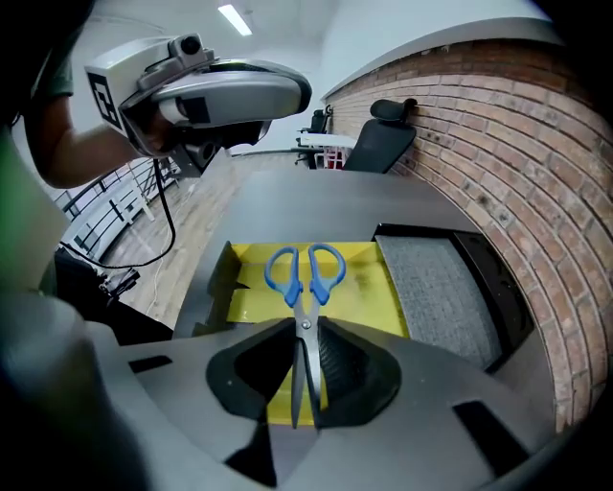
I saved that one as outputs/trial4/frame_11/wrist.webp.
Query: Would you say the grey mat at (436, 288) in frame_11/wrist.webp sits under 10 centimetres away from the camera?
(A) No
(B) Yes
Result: (A)
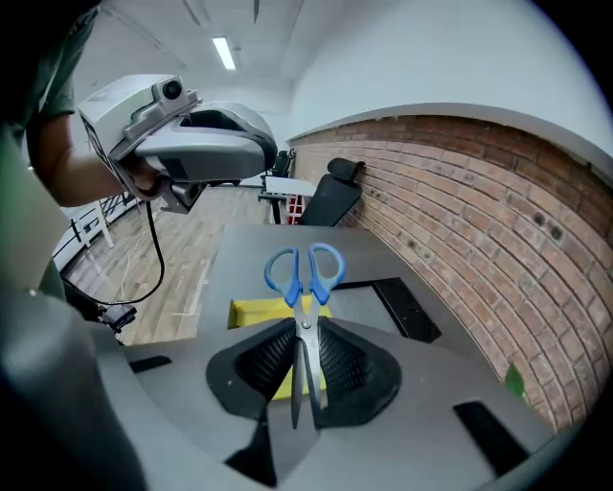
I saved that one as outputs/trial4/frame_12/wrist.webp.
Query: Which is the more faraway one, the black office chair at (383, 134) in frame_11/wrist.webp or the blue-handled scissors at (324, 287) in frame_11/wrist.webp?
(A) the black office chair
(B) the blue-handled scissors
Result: (A)
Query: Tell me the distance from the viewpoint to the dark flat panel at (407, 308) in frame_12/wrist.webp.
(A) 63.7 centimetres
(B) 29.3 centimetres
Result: (B)
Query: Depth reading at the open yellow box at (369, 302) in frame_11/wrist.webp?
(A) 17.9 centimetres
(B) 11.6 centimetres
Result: (A)
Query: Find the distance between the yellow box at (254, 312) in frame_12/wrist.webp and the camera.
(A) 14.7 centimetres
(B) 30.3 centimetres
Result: (B)
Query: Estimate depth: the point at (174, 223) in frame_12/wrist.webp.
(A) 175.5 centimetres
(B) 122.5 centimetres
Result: (A)
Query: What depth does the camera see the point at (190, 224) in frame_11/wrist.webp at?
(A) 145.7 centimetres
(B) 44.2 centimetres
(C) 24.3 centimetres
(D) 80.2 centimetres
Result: (A)
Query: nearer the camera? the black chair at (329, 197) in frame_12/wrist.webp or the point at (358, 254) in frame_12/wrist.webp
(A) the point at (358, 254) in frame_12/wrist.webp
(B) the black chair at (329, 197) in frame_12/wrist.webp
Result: (A)
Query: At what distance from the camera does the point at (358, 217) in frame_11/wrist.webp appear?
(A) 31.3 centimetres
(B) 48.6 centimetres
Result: (A)
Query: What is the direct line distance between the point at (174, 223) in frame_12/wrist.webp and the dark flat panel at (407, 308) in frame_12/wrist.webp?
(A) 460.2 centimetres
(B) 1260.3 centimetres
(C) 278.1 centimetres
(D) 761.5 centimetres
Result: (C)
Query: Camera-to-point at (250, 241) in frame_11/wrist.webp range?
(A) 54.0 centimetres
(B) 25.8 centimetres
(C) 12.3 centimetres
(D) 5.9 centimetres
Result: (B)
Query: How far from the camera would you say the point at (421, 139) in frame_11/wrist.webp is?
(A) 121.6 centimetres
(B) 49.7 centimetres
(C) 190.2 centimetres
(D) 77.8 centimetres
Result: (B)
